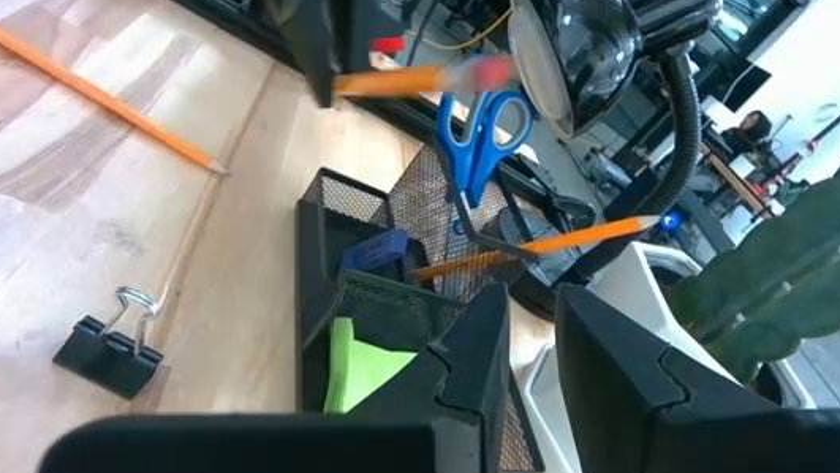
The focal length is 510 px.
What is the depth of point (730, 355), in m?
0.282
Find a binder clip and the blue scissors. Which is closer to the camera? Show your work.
Binder clip: at (109, 358), depth ≈ 19.9 cm
Blue scissors: at (475, 152), depth ≈ 35.0 cm
Comparison: 19.9 < 35.0
Answer: binder clip
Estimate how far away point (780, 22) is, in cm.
453.9
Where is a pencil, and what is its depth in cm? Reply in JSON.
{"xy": [176, 143], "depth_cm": 32.0}
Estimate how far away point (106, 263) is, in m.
0.239
